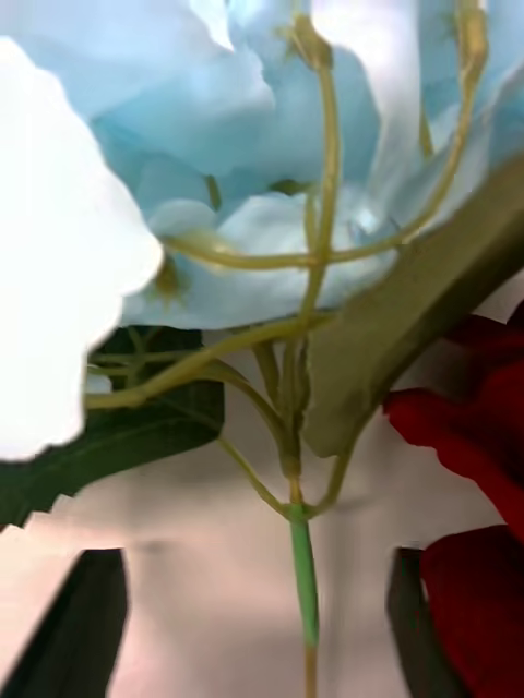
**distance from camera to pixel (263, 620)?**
11.1 centimetres, roughly.

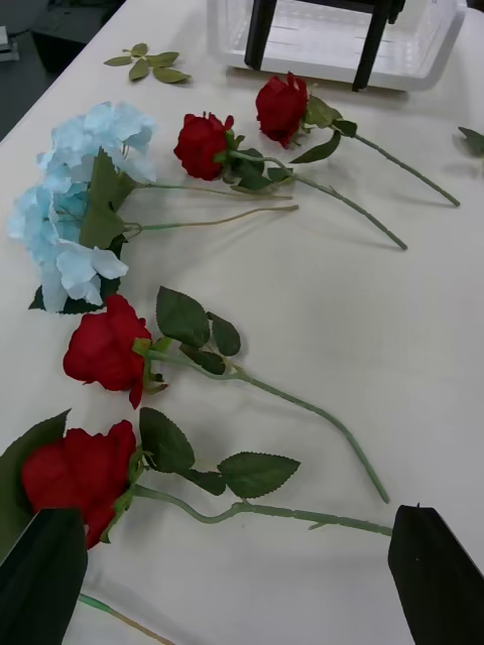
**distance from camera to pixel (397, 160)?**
54.4 centimetres, roughly.

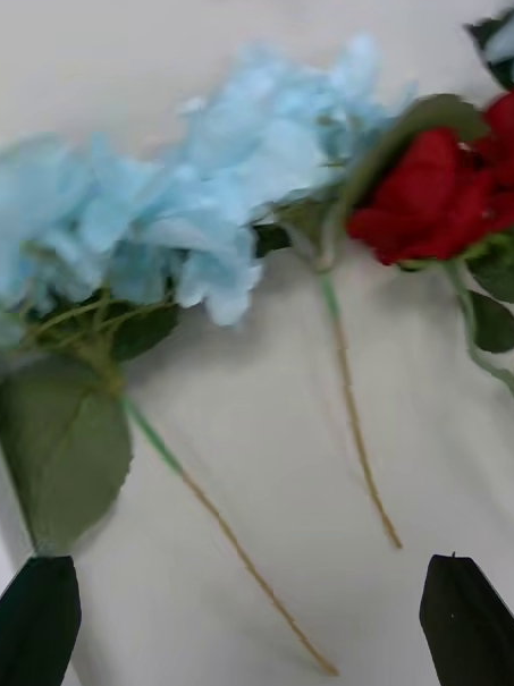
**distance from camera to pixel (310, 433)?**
26.5 centimetres, roughly.

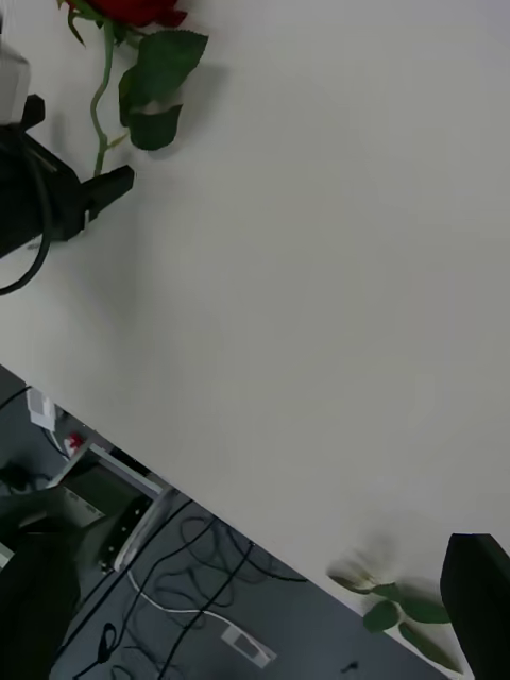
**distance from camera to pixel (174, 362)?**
41.4 centimetres, roughly.

